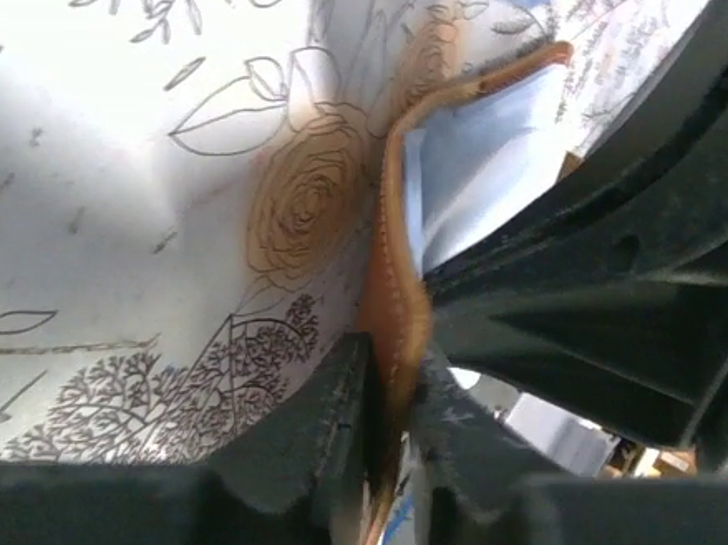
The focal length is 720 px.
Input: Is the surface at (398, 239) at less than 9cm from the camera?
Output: Nope.
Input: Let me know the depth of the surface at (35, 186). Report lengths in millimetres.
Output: About 95mm.
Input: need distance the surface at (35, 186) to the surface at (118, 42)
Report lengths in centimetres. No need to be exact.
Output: About 2cm.
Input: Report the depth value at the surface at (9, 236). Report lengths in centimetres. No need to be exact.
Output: About 9cm.
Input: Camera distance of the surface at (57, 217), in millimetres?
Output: About 100mm.
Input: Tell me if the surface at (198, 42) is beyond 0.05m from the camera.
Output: Yep.
